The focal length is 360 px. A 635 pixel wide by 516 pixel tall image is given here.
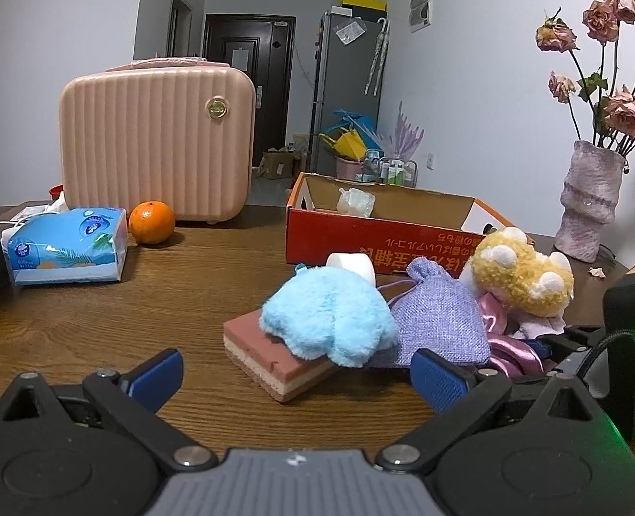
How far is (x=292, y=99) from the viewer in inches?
173.84

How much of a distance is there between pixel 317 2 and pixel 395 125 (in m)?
2.77

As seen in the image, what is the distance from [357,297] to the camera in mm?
242

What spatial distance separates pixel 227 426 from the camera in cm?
20.6

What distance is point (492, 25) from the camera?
3.840ft

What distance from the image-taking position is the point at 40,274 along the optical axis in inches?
11.78

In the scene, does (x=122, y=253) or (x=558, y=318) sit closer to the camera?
(x=558, y=318)

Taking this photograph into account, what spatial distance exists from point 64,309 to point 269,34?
4.75 m

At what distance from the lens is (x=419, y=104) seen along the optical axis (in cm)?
204.3

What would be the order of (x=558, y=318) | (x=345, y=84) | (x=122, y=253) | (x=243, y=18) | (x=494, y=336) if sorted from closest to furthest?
(x=494, y=336)
(x=558, y=318)
(x=122, y=253)
(x=345, y=84)
(x=243, y=18)

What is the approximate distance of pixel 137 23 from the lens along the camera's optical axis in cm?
197.7

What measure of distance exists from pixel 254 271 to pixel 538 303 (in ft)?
0.99

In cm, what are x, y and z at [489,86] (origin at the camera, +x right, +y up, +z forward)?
(74.2, 72.9, 127.2)

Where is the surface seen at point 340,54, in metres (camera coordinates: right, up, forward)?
(0.214, 1.712, 2.664)

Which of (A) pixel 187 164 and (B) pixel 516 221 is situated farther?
(B) pixel 516 221

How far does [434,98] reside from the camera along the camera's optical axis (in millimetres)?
1827

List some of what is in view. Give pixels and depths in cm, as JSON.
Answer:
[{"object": "pink suitcase", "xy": [157, 145], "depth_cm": 44.8}, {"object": "blue tissue pack", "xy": [66, 246], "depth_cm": 30.6}, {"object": "pink layered sponge", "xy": [262, 360], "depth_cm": 22.9}]

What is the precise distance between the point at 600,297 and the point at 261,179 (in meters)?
3.95
